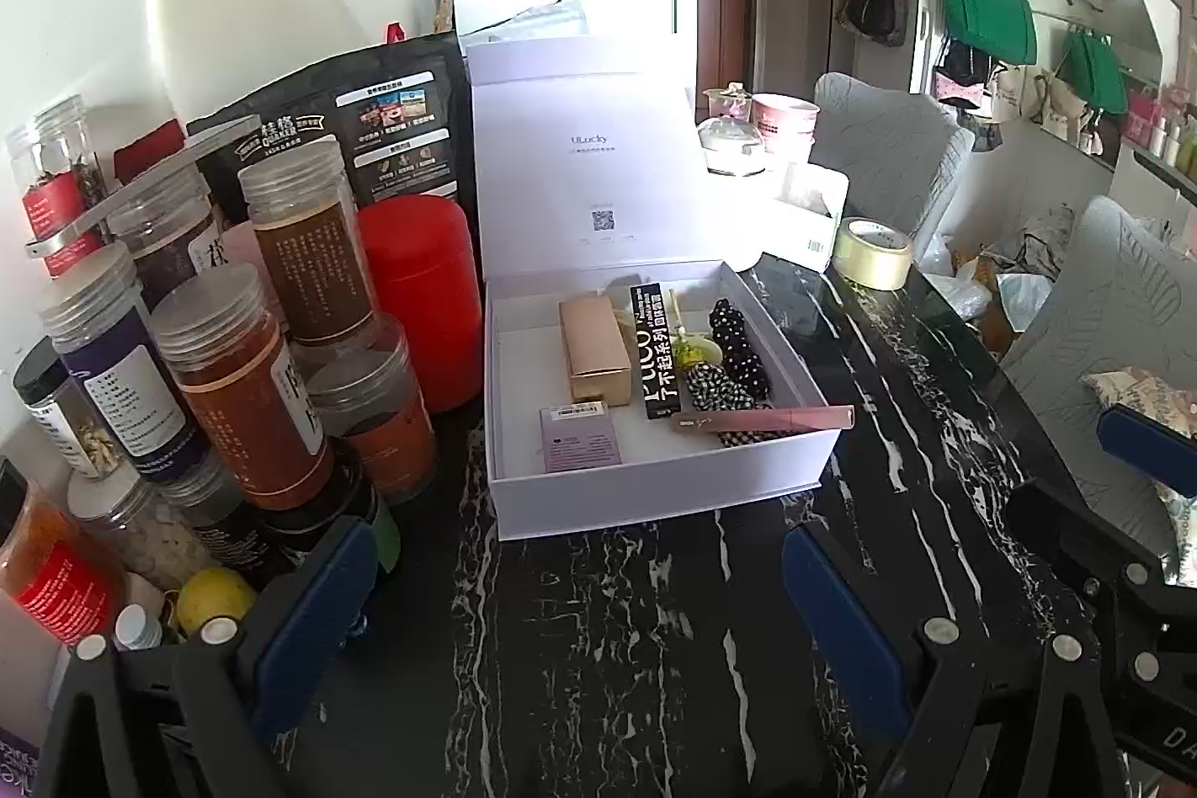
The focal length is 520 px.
- If a tool must reach the red canister from the side facing the tape roll, is that right or left, from the camera's view?
- Right.
- Using a depth slice that isolates whichever of the red canister and the tape roll is nearer, would the slice contain the tape roll?
- No.
- For someone standing across from the camera and looking straight back at it, is the tape roll to the left or right of the red canister?
- Left.
